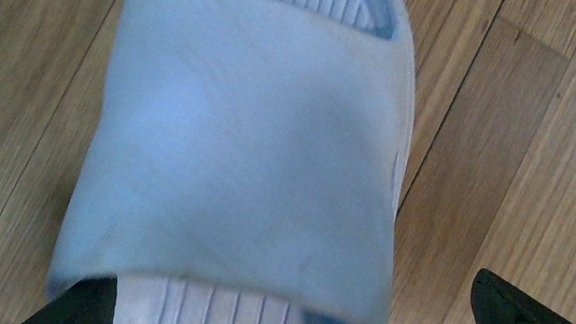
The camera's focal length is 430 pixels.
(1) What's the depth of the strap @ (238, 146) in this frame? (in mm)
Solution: 94
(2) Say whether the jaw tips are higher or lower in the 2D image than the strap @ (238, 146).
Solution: lower
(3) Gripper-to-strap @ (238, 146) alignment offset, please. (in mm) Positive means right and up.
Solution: -13, +30
